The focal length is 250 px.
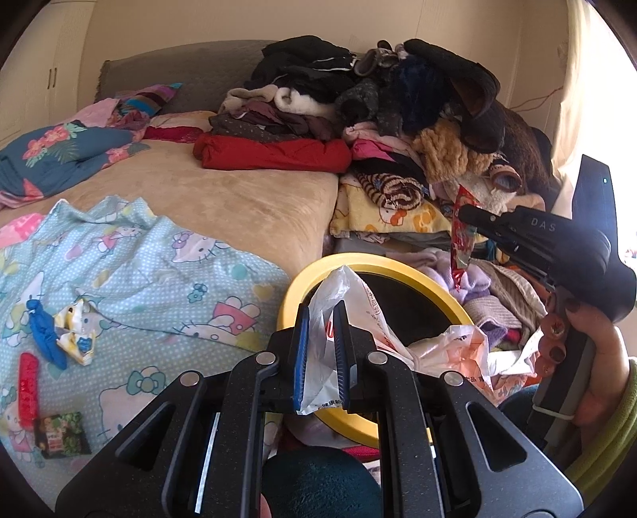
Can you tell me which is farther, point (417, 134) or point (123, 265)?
point (417, 134)

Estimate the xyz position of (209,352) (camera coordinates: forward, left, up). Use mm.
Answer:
(216, 110, -99)

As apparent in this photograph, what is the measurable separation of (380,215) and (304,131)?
15.86 inches

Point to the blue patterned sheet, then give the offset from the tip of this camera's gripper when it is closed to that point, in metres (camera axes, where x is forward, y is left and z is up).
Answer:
(159, 279), offset (0.136, 0.203, 0.002)

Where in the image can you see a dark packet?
(60, 434)

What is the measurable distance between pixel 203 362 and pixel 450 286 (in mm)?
578

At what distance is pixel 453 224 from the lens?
8.00 inches

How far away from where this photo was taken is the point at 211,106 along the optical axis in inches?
45.16

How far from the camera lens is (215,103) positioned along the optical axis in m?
1.139

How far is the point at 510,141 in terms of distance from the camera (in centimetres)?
61.1

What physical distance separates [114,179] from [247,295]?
649 mm

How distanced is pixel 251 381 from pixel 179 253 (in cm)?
31.0

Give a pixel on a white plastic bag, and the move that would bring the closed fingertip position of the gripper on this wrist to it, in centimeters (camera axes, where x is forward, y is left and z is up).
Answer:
(358, 308), offset (-0.4, -2.2, 0.6)

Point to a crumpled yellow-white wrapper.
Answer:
(76,335)

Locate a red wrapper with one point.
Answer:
(29, 389)

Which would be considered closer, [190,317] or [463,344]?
[463,344]

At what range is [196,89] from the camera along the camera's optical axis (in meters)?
1.099

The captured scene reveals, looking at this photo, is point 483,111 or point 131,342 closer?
point 131,342

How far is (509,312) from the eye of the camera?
1.641 feet

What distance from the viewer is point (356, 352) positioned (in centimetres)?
8.2

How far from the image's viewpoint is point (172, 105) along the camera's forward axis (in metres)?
1.127

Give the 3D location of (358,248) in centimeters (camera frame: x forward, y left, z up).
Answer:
(82.1, -13.8, 1.8)

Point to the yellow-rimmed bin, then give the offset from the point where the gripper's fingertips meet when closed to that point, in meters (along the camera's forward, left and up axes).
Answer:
[398,275], offset (0.226, -0.122, 0.002)
